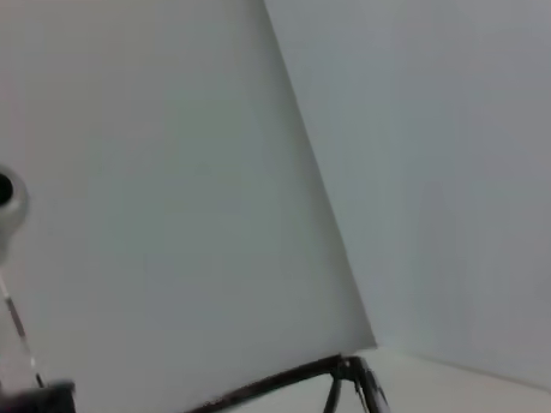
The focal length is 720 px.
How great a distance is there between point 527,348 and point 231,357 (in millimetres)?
336

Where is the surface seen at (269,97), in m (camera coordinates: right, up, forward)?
(-0.007, 0.126, 0.850)

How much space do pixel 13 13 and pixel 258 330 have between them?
0.432 metres

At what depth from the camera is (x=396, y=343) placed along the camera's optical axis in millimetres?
844

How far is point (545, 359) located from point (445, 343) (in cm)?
14.5

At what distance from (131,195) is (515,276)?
399 millimetres

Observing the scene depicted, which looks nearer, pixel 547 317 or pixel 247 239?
pixel 547 317

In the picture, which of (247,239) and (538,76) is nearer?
(538,76)

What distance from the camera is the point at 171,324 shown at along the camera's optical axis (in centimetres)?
80.2

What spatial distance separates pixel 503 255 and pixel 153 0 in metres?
0.454

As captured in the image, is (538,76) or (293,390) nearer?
(538,76)

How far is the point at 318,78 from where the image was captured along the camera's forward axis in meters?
0.790

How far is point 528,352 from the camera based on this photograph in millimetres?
625

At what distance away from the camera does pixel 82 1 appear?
773 millimetres

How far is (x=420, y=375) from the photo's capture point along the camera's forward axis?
2.465 feet

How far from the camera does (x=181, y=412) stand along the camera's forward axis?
80.4 centimetres

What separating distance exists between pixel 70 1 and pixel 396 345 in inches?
20.56

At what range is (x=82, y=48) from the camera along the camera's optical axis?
0.755 m

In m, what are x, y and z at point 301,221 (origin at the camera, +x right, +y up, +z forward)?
(0.032, -0.018, 0.869)

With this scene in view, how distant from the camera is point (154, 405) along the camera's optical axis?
787 millimetres

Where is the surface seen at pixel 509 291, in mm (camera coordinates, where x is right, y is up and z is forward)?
(195, -71, 616)
